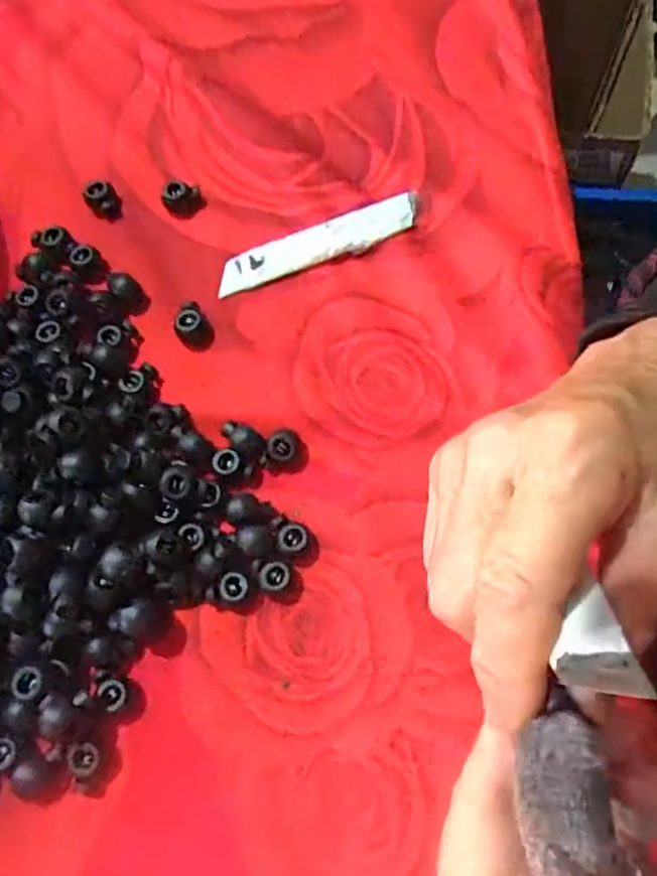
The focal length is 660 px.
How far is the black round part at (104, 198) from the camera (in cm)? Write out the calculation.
Opposite edges: (105, 181), (105, 220)
Real span: about 2.0 cm
Span in pixels = 220 - 181 = 39 px
Distance = focal length * real span / span in pixels = 660 * 2.0 / 39 = 33.8 cm
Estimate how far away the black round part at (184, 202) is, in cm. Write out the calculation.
Opposite edges: (161, 200), (206, 200)
Real span: about 2.3 cm
Span in pixels = 206 - 161 = 45 px
Distance = focal length * real span / span in pixels = 660 * 2.3 / 45 = 33.7 cm
